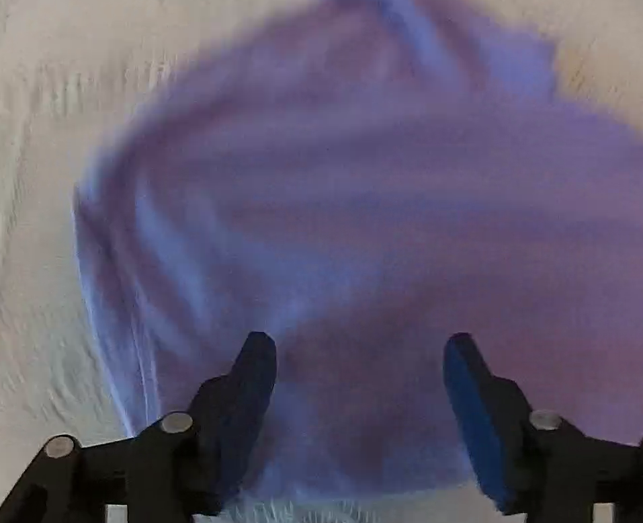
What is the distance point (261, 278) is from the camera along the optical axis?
0.15 meters

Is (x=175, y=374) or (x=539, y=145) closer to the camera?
(x=175, y=374)

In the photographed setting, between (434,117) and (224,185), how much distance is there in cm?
9.7

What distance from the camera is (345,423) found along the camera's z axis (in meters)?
0.14

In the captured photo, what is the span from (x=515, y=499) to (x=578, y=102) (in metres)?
0.23

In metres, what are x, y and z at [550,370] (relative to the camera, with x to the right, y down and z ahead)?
(0.095, 0.047, 0.152)

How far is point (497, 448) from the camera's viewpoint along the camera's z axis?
73mm

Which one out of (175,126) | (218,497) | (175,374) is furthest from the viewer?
(175,126)

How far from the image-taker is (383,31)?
0.19 metres

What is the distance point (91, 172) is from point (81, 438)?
0.11 metres

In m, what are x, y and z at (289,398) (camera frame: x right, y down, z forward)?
(-0.011, 0.047, 0.137)

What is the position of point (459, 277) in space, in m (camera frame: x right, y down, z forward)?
(0.054, 0.007, 0.156)

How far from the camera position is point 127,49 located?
0.18m

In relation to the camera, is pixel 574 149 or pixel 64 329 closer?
pixel 64 329

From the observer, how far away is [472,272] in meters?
0.16

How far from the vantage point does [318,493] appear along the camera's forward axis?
13.0 cm

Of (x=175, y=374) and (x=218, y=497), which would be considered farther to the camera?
(x=175, y=374)

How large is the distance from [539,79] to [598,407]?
176 mm

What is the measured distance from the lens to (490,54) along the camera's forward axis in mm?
196

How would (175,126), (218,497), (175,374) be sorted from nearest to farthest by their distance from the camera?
(218,497) < (175,374) < (175,126)

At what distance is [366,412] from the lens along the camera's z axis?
0.453 ft

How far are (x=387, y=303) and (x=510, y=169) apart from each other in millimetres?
88

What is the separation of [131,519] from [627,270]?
22.3 centimetres
